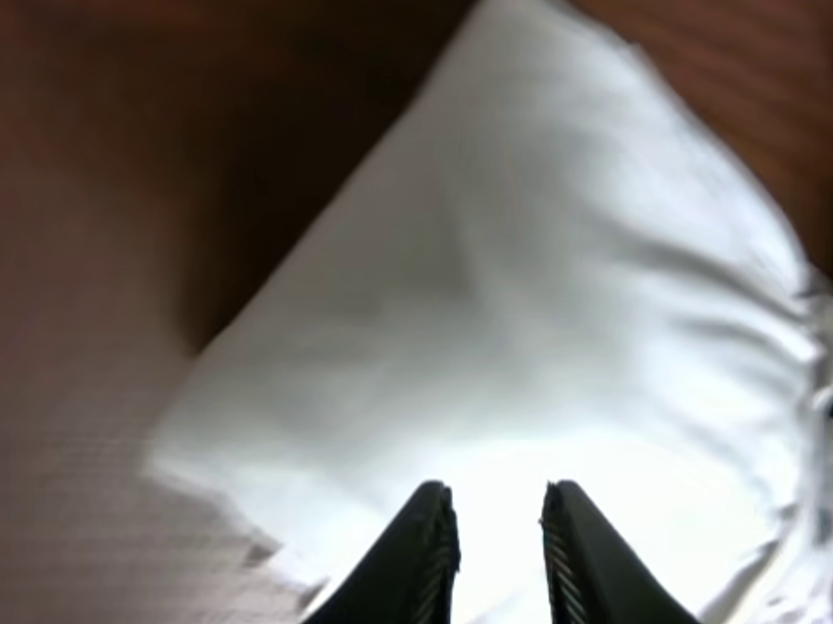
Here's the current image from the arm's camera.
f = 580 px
Operator: What distance along the pointing axis separates the jaws from the white fabric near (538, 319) in cm? Format: JSON
Robot: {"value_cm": 10.1}
Operator: Figure out whether the white fabric lies left or right of the hand. Format: JSON
Robot: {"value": "right"}
